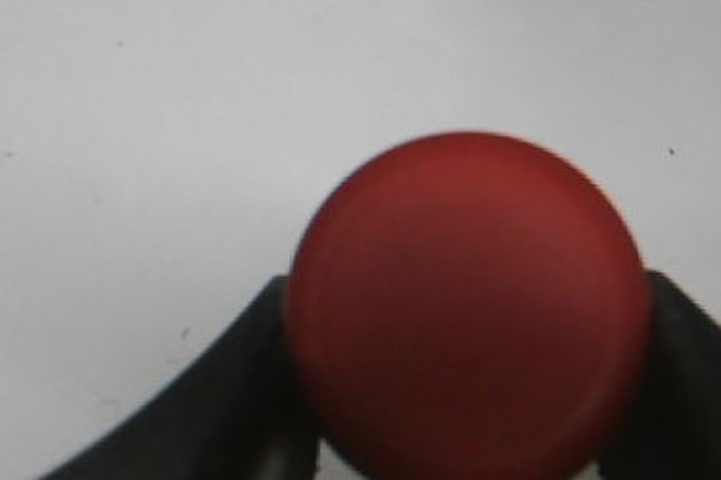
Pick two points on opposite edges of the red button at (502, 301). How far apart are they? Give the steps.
Real size ~ 3.9 cm
Endpoints: (312, 402), (629, 234)
Apparent size = sqrt((629 - 312)**2 + (402 - 234)**2) = 359 px
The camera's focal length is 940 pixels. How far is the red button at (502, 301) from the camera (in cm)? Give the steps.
Distance from the camera = focal length * real size / apparent size = 940 * 3.9 / 359 = 10.2 cm
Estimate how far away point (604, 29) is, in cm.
29.7
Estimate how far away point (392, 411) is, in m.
0.097
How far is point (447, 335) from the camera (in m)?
0.099
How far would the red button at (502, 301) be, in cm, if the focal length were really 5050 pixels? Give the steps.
Distance from the camera = focal length * real size / apparent size = 5050 * 3.9 / 359 = 54.9 cm
